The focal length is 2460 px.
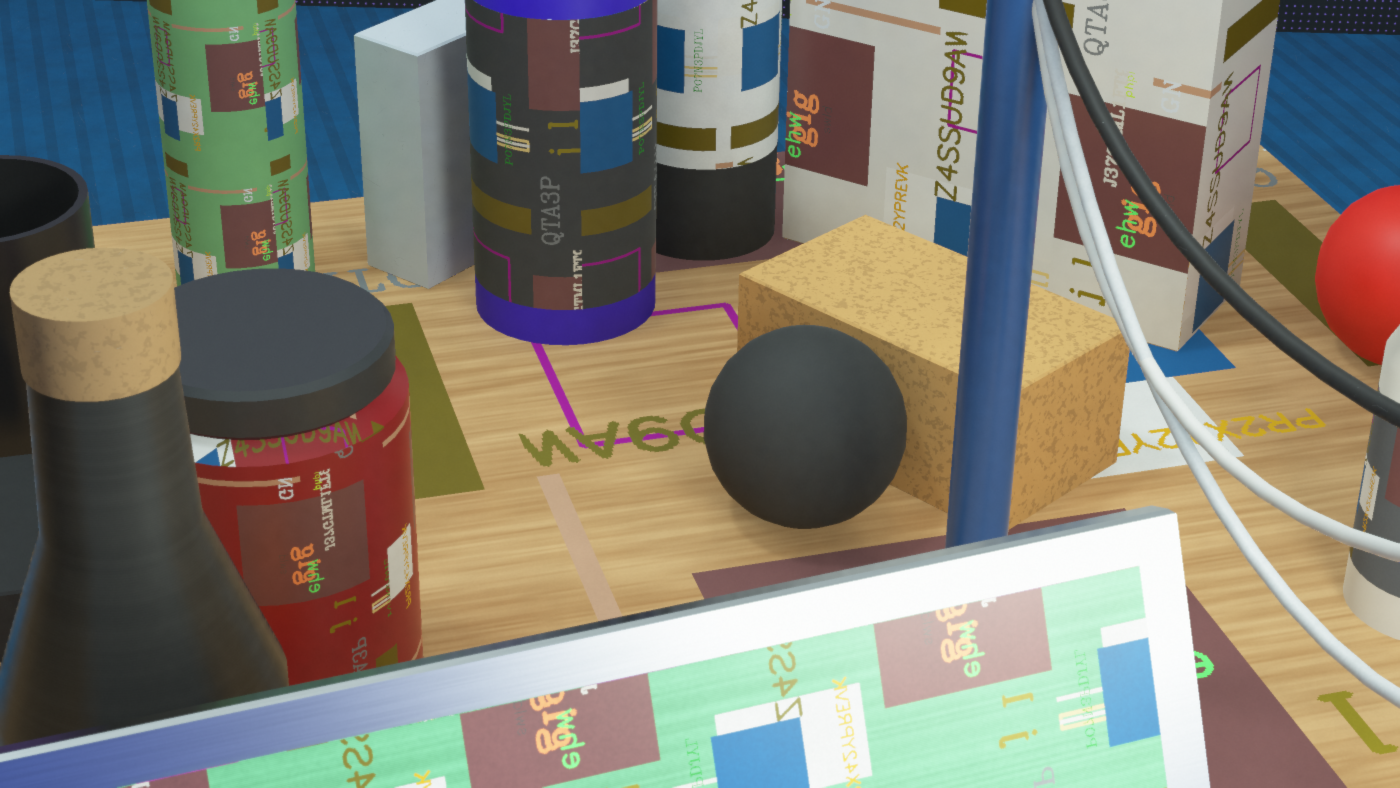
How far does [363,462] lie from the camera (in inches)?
26.11

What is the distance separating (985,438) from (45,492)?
0.969ft

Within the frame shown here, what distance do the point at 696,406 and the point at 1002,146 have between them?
26.3 centimetres

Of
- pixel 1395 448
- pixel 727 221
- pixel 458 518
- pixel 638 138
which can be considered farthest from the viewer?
pixel 727 221

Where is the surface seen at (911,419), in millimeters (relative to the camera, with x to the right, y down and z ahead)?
(70, 8, 818)

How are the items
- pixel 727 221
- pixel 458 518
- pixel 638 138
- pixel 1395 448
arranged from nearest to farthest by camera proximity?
pixel 1395 448 < pixel 458 518 < pixel 638 138 < pixel 727 221

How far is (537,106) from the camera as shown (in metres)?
0.87

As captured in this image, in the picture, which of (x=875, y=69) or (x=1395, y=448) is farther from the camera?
(x=875, y=69)

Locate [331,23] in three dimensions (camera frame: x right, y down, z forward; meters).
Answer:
(-0.508, -0.511, 3.387)

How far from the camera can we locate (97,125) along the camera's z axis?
3.08 meters

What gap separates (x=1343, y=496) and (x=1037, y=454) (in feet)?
0.37

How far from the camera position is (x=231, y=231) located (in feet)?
3.00

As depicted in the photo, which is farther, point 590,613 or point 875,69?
point 875,69

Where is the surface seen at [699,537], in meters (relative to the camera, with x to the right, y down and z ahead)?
(0.000, 0.047, 0.808)

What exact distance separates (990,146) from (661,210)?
344 millimetres

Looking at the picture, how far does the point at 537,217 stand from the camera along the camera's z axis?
2.930ft

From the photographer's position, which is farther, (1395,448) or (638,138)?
(638,138)

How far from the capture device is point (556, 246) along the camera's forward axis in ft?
2.95

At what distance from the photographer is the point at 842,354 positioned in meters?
0.78

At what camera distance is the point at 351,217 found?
101.0 centimetres

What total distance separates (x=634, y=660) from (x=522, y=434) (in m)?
0.45

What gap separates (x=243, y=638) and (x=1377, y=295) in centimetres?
51.4

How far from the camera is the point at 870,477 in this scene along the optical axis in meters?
0.78
